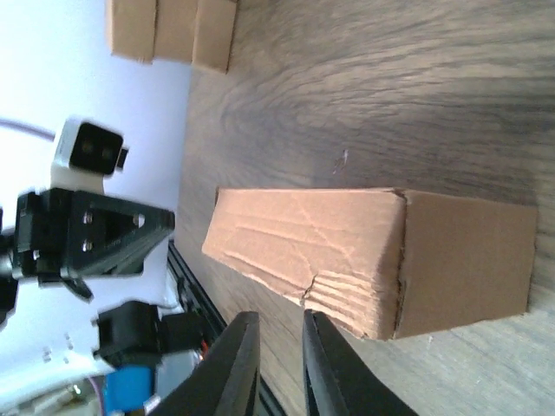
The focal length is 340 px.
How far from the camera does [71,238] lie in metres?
0.250

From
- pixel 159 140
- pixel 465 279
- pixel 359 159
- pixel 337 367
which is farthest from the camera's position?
pixel 159 140

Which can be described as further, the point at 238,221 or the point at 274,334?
the point at 274,334

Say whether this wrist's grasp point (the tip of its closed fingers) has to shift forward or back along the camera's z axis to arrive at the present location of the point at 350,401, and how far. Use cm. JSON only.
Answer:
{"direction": "back", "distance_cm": 4.3}

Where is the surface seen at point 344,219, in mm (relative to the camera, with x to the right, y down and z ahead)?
(27, 5, 132)

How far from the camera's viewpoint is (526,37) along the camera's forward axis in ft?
0.529

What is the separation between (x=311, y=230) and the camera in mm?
148

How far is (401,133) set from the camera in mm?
224

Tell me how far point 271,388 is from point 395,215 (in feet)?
1.046

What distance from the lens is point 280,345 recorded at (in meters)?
0.351

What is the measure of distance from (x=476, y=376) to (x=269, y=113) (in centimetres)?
30.7

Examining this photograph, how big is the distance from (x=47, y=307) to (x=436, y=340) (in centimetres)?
78.6

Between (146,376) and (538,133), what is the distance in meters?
0.974

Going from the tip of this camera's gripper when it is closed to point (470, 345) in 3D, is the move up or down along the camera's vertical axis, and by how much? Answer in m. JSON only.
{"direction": "down", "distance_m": 0.040}

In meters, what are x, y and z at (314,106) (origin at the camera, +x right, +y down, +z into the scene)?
(0.035, -0.093, 0.309)

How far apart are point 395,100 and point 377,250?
15.1 cm

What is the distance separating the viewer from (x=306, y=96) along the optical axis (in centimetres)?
32.1

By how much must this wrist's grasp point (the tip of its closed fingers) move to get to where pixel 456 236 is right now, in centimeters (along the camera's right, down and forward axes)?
(6.6, -2.4, 3.1)

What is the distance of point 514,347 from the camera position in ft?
0.533

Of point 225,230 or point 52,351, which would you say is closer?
point 225,230

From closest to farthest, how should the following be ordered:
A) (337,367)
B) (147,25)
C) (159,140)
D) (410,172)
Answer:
(337,367)
(410,172)
(147,25)
(159,140)

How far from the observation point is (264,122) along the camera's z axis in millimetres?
394

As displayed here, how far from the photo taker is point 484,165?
0.177 meters

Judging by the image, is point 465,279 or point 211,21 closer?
point 465,279

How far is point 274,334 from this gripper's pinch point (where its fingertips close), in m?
0.286

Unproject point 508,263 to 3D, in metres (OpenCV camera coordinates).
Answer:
(0.101, 0.024, 0.146)
